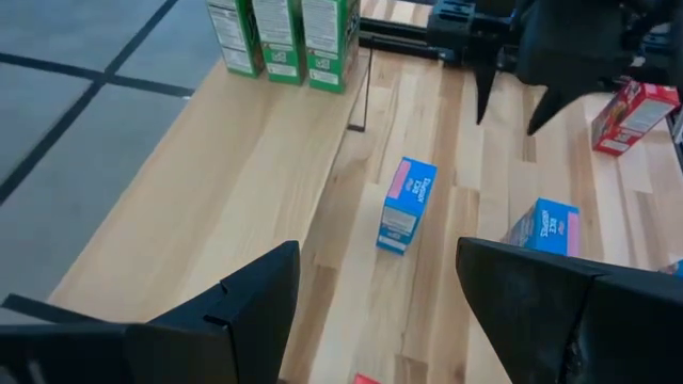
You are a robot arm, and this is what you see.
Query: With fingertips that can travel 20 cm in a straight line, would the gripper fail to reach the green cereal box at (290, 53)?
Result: yes
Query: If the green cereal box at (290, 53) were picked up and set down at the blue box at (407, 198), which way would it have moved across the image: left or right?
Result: right
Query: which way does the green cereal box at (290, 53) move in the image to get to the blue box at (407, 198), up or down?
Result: down
